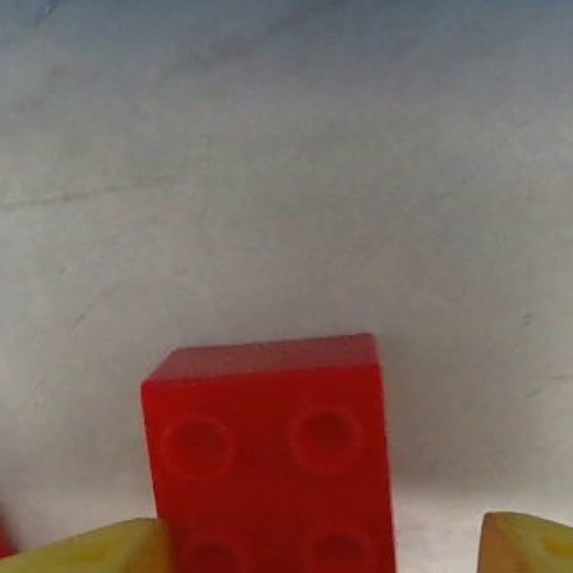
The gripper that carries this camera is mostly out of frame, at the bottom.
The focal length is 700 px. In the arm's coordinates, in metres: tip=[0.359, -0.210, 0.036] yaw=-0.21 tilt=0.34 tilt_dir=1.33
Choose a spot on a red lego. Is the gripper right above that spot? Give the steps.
Red lego: at (267, 432)
Going straight down, the gripper lands at: (323, 551)
Gap right in the picture ≈ -0.007 m
Gap up in the picture ≈ 0.018 m
Picture right, in the arm's axes = (cos(yaw), sin(yaw)) = (cos(-0.21), sin(-0.21)) = (0.978, -0.208)
Picture up, in the arm's axes = (-sin(yaw), cos(yaw)) = (0.208, 0.978)
Move = gap right × picture right + gap up × picture up = -0.007 × (0.978, -0.208) + 0.018 × (0.208, 0.978) = (-0.003, 0.019) m
Goal = tip + move = (0.359, -0.210) + (-0.003, 0.019) = (0.356, -0.191) m
Distance to move = √((-0.003)² + 0.019²) = 0.019 m
Lined up (within 0.02 m)? 0.019 < 0.02, so yes
